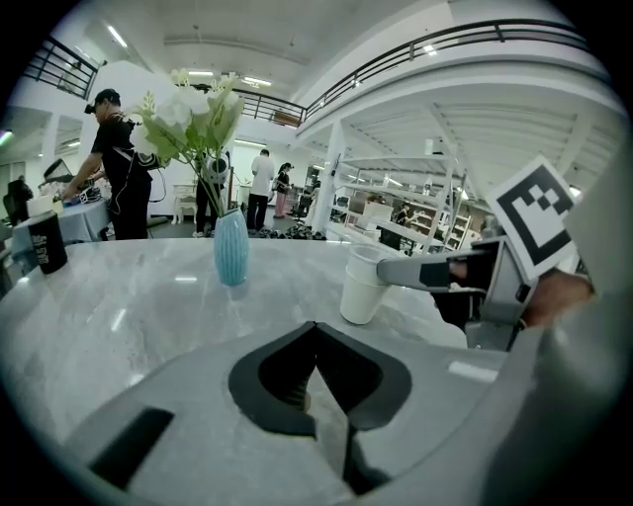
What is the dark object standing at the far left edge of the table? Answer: A black cup or tumbler
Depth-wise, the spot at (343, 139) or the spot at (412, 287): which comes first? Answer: The spot at (412, 287)
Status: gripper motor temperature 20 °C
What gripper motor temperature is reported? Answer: The gripper motor temperature is reported as 20 °C.
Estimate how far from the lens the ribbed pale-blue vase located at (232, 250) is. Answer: 20.7 centimetres
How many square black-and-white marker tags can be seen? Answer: One
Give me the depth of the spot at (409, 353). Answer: 16.8 centimetres
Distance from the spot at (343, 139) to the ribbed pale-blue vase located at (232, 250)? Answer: 316.7 centimetres
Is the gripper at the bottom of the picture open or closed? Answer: Partly open, with its tips together
